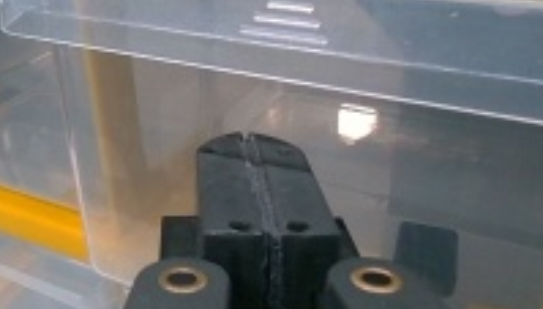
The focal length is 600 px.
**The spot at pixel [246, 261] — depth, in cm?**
8.3 centimeters

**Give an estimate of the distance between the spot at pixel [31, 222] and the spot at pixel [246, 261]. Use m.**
0.118 meters

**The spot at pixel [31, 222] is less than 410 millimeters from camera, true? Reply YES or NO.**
YES

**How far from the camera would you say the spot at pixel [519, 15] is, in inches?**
2.7 inches

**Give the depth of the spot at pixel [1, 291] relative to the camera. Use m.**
0.215 meters

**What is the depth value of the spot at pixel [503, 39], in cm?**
7.1 centimeters

